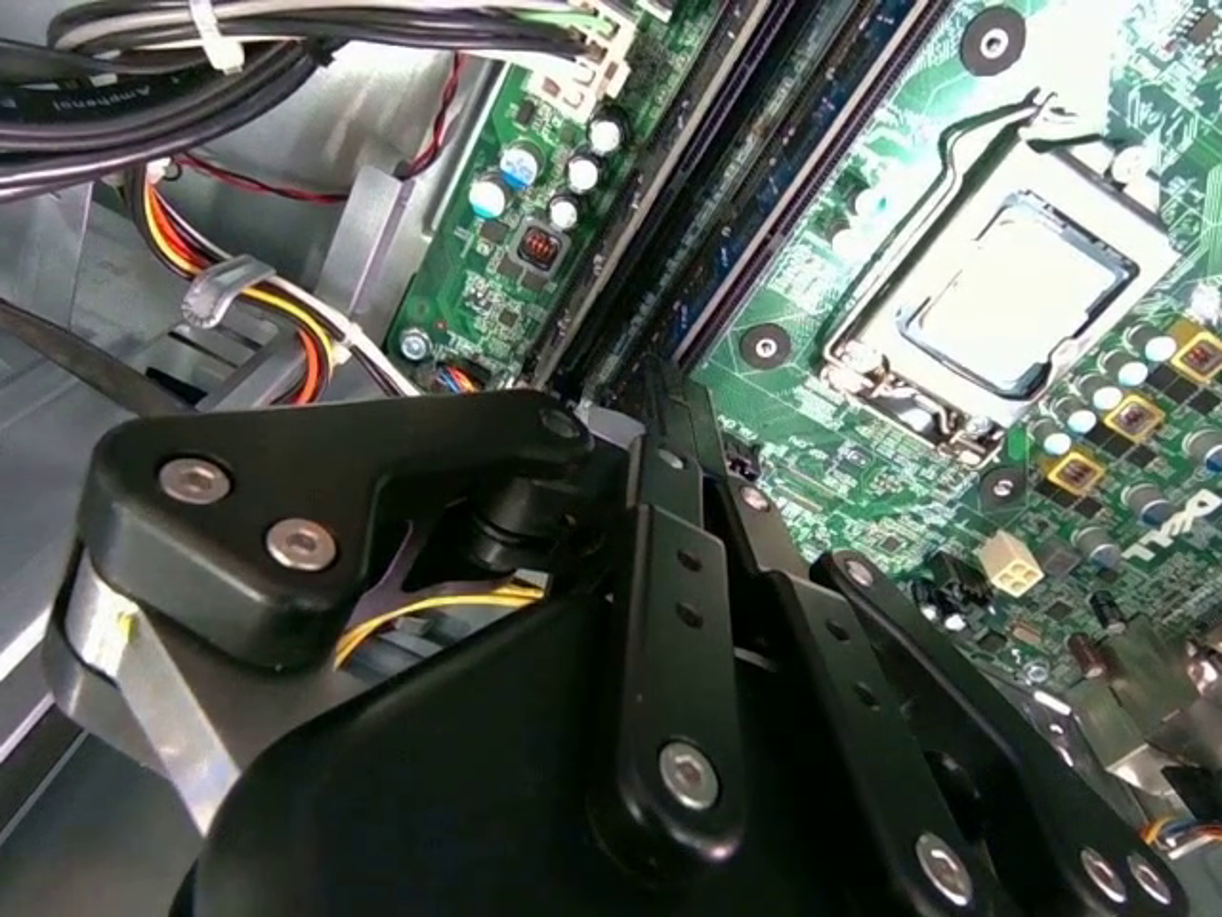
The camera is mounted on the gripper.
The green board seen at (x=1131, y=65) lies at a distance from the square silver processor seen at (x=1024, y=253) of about 3.8 centimetres.
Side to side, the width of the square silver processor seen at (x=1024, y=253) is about 5.2 centimetres.
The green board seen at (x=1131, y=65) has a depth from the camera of 14.5 centimetres.
